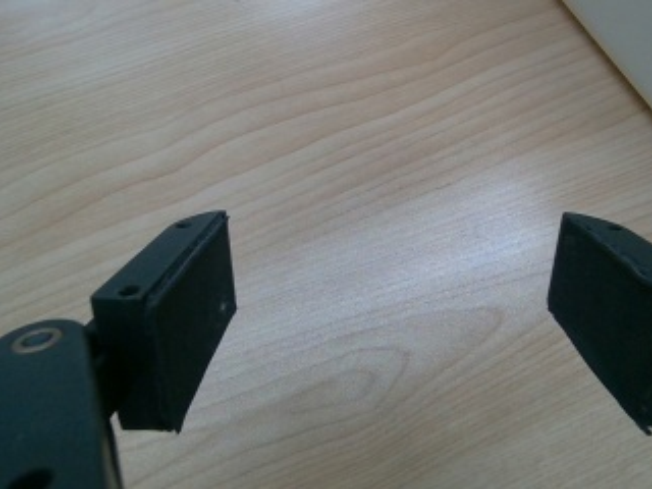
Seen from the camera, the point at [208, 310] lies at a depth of 3.8 inches.
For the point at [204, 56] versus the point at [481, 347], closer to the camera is the point at [481, 347].
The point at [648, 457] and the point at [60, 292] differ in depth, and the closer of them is the point at [648, 457].
